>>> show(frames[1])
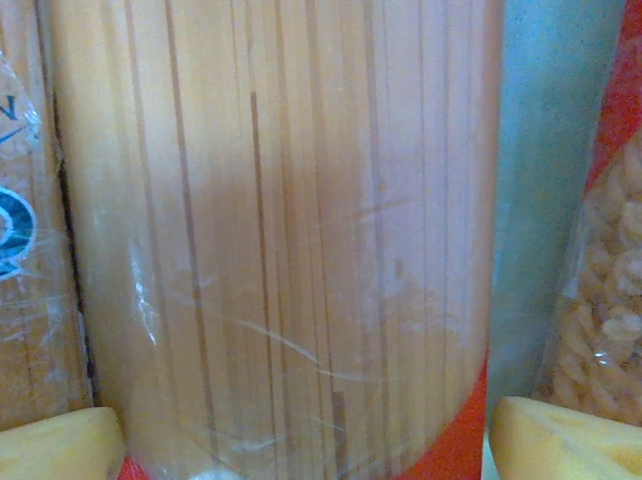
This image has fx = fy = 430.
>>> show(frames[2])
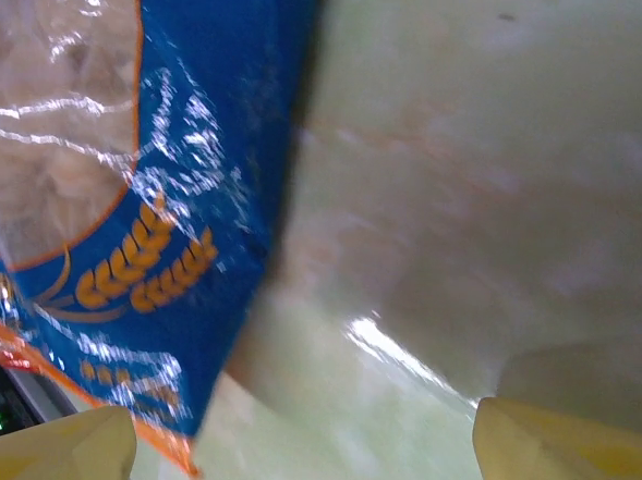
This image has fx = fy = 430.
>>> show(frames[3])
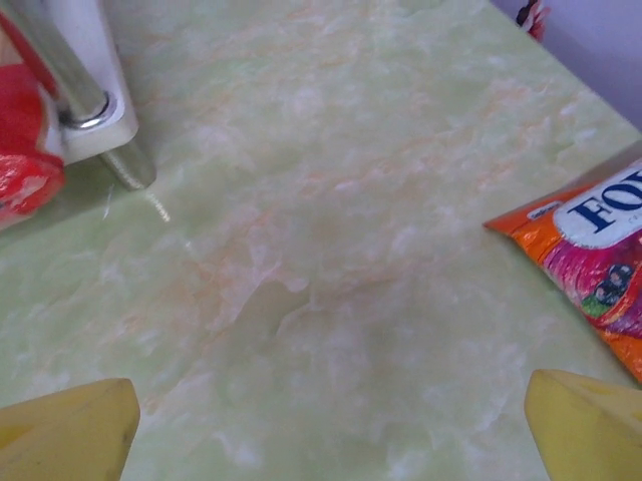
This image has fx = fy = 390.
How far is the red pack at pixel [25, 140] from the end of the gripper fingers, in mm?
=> 187
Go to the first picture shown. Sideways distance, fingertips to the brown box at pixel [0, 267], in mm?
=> 53 left
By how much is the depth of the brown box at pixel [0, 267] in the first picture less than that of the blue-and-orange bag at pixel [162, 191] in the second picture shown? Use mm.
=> 46
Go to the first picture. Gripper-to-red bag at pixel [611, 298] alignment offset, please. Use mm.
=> 65 right and 26 up
